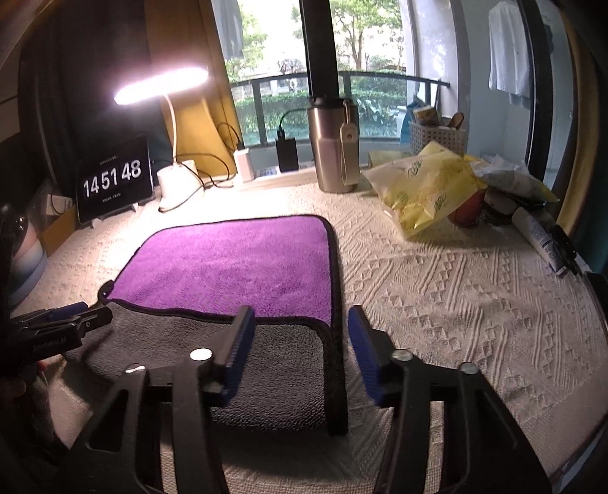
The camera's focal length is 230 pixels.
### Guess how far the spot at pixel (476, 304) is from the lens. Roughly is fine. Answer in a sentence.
Looking through the camera, the spot at pixel (476, 304) is about 171 millimeters away.

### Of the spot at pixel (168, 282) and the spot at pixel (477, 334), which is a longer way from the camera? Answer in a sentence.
Measured from the camera, the farther of the spot at pixel (168, 282) and the spot at pixel (477, 334) is the spot at pixel (168, 282).

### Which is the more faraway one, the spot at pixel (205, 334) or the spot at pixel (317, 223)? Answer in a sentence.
For the spot at pixel (205, 334) versus the spot at pixel (317, 223), the deeper object is the spot at pixel (317, 223).

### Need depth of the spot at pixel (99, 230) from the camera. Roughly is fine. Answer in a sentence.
The distance between the lens and the spot at pixel (99, 230) is 401 millimeters.

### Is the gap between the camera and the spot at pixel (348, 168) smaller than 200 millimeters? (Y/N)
N

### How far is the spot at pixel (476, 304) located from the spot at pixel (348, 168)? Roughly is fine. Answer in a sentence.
The spot at pixel (476, 304) and the spot at pixel (348, 168) sit about 275 millimeters from each other.

